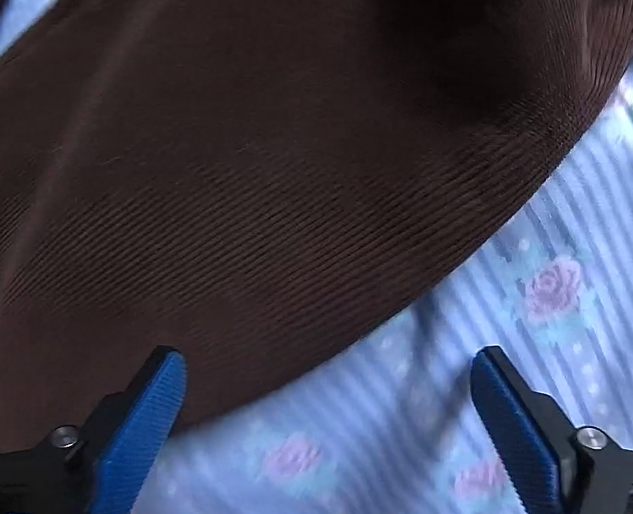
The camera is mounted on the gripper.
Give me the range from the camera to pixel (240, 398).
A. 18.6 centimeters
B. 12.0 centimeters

B.

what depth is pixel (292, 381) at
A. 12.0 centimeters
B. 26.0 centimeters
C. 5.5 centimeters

A.

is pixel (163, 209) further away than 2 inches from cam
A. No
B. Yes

B.

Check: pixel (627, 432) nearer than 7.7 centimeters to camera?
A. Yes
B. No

B.

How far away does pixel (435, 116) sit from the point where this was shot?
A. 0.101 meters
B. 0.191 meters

A.

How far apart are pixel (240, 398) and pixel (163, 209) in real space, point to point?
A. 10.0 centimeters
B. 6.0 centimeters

B.

